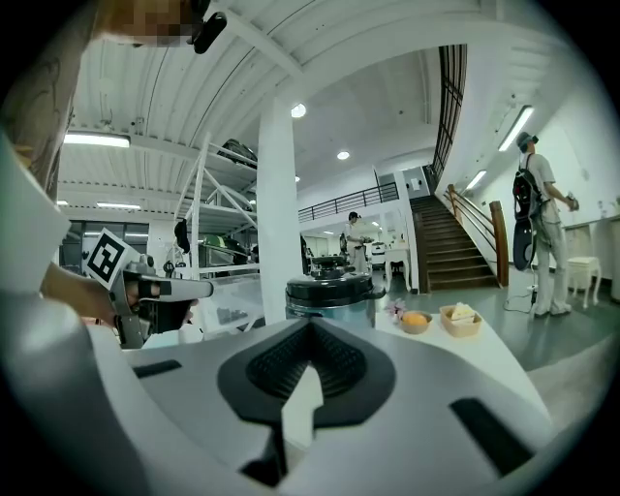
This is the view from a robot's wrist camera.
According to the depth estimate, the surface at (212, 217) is 4 feet from the camera.
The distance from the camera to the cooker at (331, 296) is 1 foot.
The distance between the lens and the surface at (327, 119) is 14 feet.
